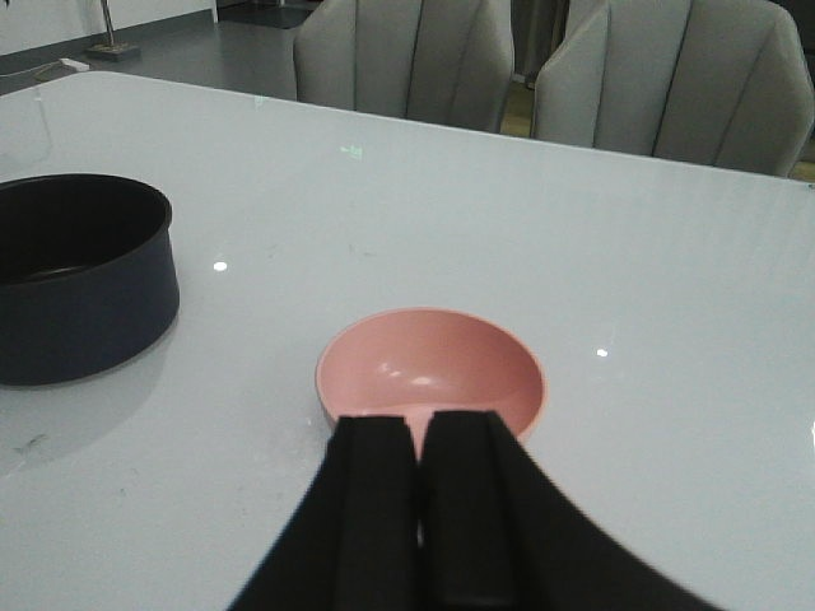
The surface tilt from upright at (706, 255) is 90°.
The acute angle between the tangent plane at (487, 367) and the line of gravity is 26°.
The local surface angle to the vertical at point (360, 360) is 33°.
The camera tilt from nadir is 55°.
